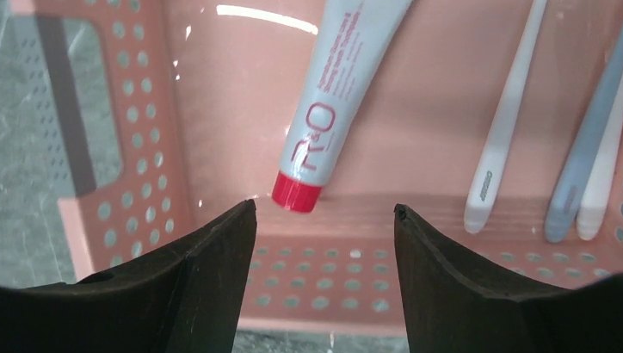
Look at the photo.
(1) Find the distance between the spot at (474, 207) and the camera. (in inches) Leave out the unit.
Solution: 8.7
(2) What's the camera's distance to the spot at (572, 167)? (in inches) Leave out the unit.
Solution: 7.9
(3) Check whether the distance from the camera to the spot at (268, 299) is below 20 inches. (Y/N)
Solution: Y
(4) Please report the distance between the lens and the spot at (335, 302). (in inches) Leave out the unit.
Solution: 7.5
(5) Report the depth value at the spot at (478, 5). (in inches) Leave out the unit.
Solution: 7.6
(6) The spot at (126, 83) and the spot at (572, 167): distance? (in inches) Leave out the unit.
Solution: 9.9
